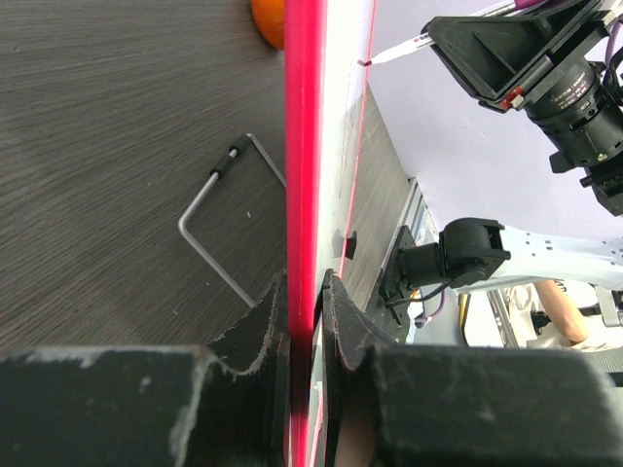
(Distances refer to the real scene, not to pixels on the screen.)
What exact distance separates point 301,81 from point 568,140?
382mm

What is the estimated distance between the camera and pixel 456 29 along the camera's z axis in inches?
11.99

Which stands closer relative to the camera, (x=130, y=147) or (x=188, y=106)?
(x=130, y=147)

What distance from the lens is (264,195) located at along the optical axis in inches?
13.93

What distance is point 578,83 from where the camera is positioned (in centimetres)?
31.6

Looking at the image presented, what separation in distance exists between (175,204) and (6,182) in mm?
98

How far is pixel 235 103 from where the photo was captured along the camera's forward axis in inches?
13.85

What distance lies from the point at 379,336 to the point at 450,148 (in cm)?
78.2

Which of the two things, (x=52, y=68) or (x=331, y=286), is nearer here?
(x=331, y=286)

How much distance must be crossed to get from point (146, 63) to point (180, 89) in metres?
0.03

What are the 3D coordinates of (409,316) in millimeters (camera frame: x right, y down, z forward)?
(148, 123, 582)

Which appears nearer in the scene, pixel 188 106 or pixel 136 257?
pixel 136 257

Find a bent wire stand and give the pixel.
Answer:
(206, 189)

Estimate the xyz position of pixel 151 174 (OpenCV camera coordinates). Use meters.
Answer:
(-0.106, -0.040, 0.251)

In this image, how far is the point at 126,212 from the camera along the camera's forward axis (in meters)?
0.23

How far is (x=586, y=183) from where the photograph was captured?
1.246 feet

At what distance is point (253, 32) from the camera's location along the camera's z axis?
0.41 metres

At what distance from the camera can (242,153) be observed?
34.3 cm
